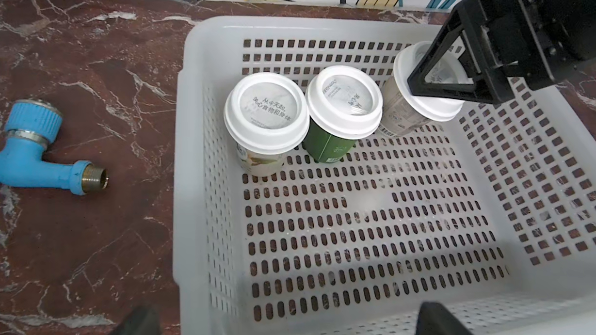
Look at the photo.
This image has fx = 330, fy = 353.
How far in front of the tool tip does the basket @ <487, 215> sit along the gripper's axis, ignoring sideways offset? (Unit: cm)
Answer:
Estimated 21.1 centimetres.
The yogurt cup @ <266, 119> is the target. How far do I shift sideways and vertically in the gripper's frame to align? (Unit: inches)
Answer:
It's 0.6 inches to the left and 1.0 inches down.
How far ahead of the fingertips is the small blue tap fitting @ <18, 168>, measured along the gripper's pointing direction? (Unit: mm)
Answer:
About 164 millimetres along the axis.
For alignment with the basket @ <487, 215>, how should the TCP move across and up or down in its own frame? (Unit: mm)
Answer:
To center the basket @ <487, 215> on the tool axis, the gripper moves 213 millimetres to the right and 143 millimetres down.
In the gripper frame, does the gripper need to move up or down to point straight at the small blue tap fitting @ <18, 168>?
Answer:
It's down in the gripper's frame.
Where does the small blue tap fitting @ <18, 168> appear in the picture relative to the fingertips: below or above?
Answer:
In the picture, the small blue tap fitting @ <18, 168> is above the fingertips.
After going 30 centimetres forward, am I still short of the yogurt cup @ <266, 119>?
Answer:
no
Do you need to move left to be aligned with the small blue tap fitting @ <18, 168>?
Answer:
yes
